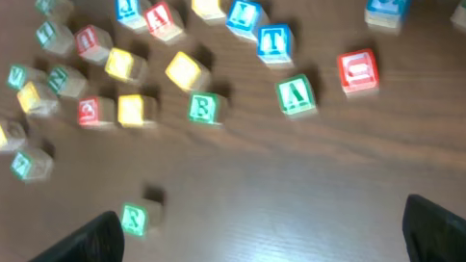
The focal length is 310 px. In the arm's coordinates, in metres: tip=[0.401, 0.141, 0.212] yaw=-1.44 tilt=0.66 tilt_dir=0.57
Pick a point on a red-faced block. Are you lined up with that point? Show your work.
Red-faced block: pixel (355, 63)
Spot straight below the gripper: (325, 186)
Offset right in the picture ≈ 0.034 m
Offset up in the picture ≈ 0.110 m
Picture right, in the arm's axes = (cos(yaw), sin(yaw)) = (cos(-1.44), sin(-1.44)) = (0.130, -0.991)
Picture up, in the arm's axes = (-sin(yaw), cos(yaw)) = (0.991, 0.130)
Move = offset right × picture right + offset up × picture up = 0.034 × (0.130, -0.991) + 0.110 × (0.991, 0.130) = (0.113, -0.019) m
Target = tip + move = (0.401, 0.141) + (0.113, -0.019) = (0.514, 0.122) m
Distance to move = √(0.113² + (-0.019)²) = 0.115 m
Lined up (within 0.02 m)? 0.115 ≥ 0.02, so no
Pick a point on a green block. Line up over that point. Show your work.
Green block: pixel (296, 94)
Spot straight below the gripper: (325, 186)
Offset right in the picture ≈ -0.020 m
Offset up in the picture ≈ 0.084 m
Picture right, in the arm's axes = (cos(yaw), sin(yaw)) = (cos(-1.44), sin(-1.44)) = (0.130, -0.991)
Picture up, in the arm's axes = (-sin(yaw), cos(yaw)) = (0.991, 0.130)
Move = offset right × picture right + offset up × picture up = -0.020 × (0.130, -0.991) + 0.084 × (0.991, 0.130) = (0.081, 0.031) m
Target = tip + move = (0.401, 0.141) + (0.081, 0.031) = (0.482, 0.172) m
Distance to move = √(0.081² + 0.031²) = 0.087 m
Lined up before the move (within 0.02 m)? 0.087 ≥ 0.02, so no
